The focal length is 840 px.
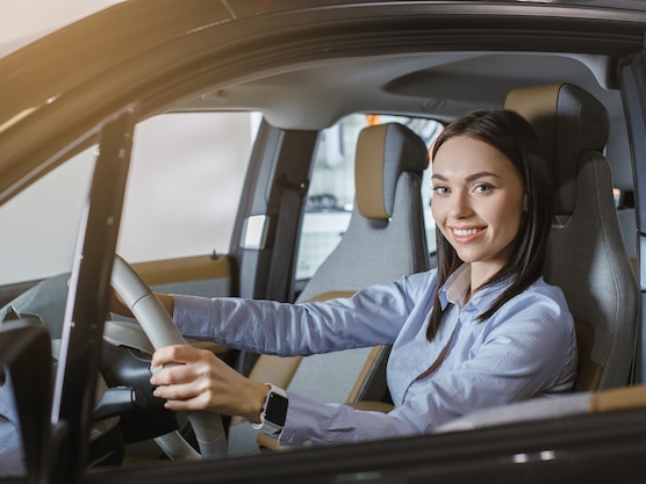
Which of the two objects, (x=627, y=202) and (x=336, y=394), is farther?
(x=627, y=202)

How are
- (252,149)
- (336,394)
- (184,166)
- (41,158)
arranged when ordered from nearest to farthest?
(41,158), (336,394), (252,149), (184,166)

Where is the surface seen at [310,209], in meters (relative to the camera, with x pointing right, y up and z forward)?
(-0.08, 0.21, 5.42)

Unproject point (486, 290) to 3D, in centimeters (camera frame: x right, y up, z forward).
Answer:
(33, -10, 168)

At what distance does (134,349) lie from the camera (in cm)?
144

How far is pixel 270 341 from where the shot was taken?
74.7 inches

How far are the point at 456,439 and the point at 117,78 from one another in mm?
568

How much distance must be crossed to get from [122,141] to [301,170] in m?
2.23

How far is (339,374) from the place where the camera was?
8.32ft

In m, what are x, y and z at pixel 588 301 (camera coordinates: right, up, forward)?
(0.54, -0.12, 1.70)

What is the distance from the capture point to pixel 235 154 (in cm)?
383

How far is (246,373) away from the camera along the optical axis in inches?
111

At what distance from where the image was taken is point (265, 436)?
2200mm

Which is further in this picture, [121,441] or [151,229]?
[151,229]

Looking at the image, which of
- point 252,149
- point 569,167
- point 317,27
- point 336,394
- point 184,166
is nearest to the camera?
point 317,27

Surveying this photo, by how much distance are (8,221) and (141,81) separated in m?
0.28

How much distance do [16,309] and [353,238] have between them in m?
1.56

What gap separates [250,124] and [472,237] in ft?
6.10

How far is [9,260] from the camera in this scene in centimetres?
137

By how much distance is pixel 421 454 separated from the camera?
0.91m

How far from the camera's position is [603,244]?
1.71 metres

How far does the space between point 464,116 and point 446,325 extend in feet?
1.44
